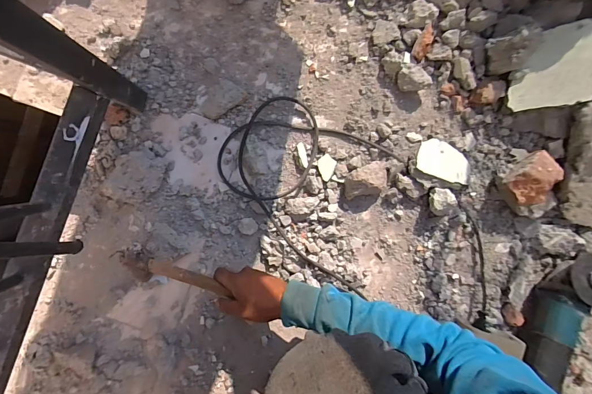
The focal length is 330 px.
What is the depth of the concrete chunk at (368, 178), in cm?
58.9
